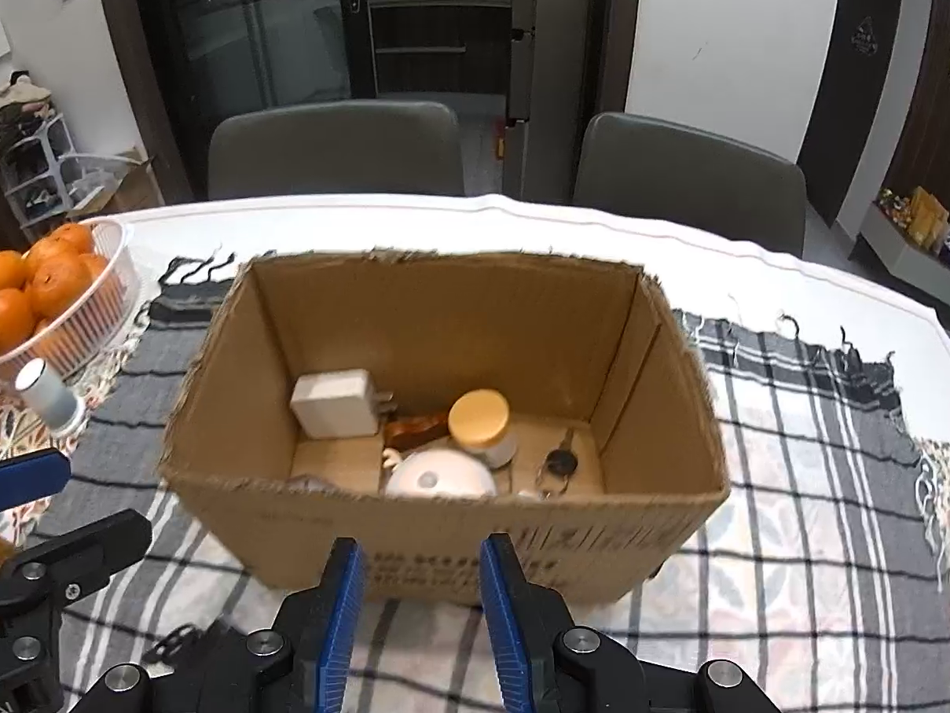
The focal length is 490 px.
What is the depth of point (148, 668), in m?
0.262
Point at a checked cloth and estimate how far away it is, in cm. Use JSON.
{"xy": [811, 581], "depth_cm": 26.7}
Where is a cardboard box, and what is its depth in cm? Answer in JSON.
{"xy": [584, 347], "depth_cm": 29.3}
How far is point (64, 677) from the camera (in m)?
0.253
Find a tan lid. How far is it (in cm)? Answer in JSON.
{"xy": [479, 414], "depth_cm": 31.0}
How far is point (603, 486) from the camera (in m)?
0.319
